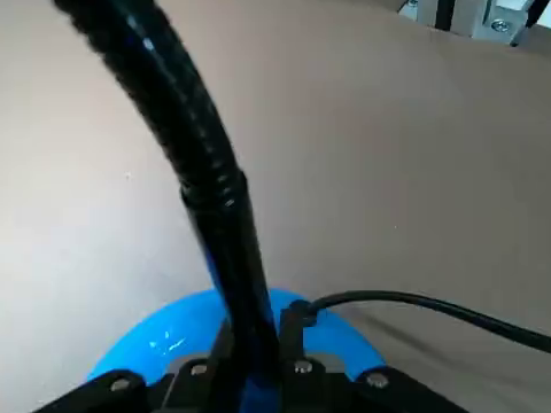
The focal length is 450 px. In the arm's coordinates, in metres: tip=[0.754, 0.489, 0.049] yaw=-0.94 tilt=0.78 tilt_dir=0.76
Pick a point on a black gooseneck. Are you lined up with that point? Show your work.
Black gooseneck: pixel (157, 79)
Spot straight below the gripper: (266, 328)
Gap right in the image ≈ 0.007 m (measured in the arm's xy plane; from this camera angle, the point appears left of the landing spot)
Gap up in the image ≈ -0.005 m (measured in the arm's xy plane; from this camera angle, the point appears above the landing spot)
Image right, in the arm's axes = (cos(yaw), sin(yaw)) = (cos(-0.94), sin(-0.94)) = (0.590, -0.808)
Image up, in the arm's axes = (-sin(yaw), cos(yaw)) = (0.808, 0.590)
Move = gap right * image right + gap up * image up = 0.007 * (0.590, -0.808) + (-0.005) * (0.808, 0.590) = (0.000, -0.009) m
Target = tip + move = (0.754, 0.489) + (0.000, -0.009) = (0.754, 0.480) m
Distance to move = sqrt(0.000^2 + (-0.009)^2) = 0.009 m
Lined up (within 0.02 m)? 0.009 < 0.02, so yes
